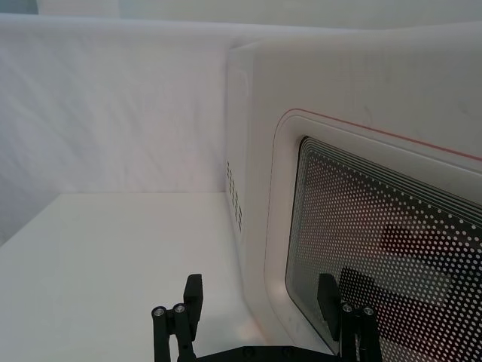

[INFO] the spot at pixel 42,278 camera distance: 0.332 m.
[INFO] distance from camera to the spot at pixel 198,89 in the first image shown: 0.503 m.
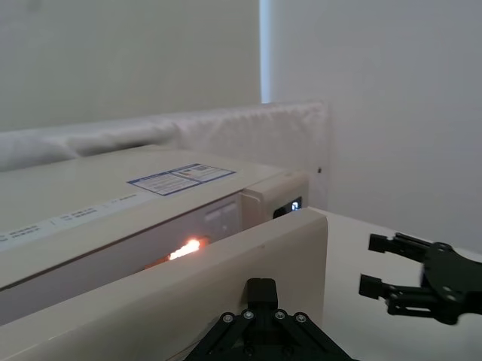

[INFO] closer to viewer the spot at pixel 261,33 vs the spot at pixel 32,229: The spot at pixel 32,229.
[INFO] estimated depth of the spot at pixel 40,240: 0.180 m.
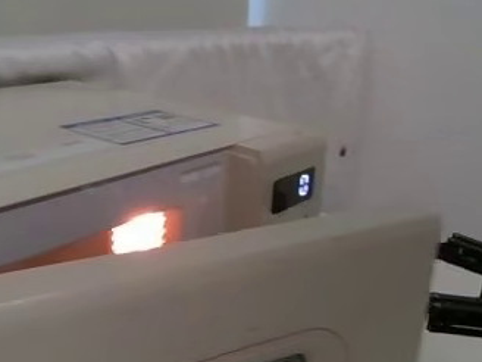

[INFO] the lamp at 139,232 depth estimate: 0.311 m.
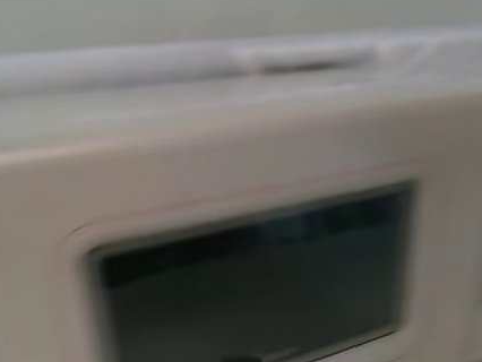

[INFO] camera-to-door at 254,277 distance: 0.275 m.
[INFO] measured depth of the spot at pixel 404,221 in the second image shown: 0.820 m.
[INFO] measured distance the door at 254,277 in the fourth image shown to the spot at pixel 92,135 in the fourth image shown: 0.129 m.
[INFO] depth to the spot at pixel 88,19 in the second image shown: 0.508 m.
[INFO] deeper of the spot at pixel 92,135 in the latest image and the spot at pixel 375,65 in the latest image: The spot at pixel 375,65 in the latest image.
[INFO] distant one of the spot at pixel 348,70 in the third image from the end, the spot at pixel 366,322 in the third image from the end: The spot at pixel 348,70 in the third image from the end.
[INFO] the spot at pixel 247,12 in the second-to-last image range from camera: 1.032 m.
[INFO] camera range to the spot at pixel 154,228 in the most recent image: 0.234 m.
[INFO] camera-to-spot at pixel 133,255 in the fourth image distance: 0.236 m.
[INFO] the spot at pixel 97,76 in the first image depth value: 0.476 m.
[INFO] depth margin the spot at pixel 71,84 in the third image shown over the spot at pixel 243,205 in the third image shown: 0.198 m.
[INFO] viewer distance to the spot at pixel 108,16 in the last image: 0.554 m.
